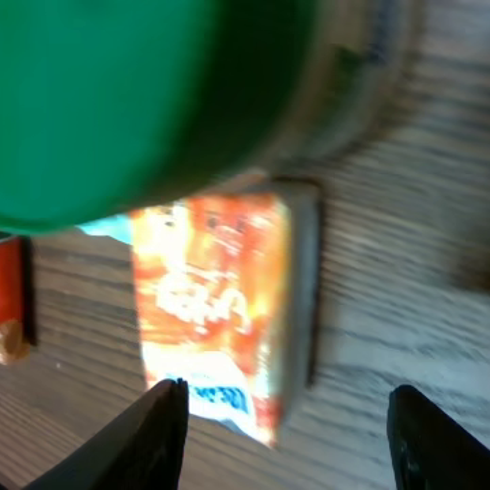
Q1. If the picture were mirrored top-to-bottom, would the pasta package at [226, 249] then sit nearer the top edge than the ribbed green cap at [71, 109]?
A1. yes

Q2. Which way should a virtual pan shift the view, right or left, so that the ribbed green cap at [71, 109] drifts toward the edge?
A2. right

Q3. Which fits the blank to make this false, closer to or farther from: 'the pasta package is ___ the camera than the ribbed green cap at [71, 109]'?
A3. closer to

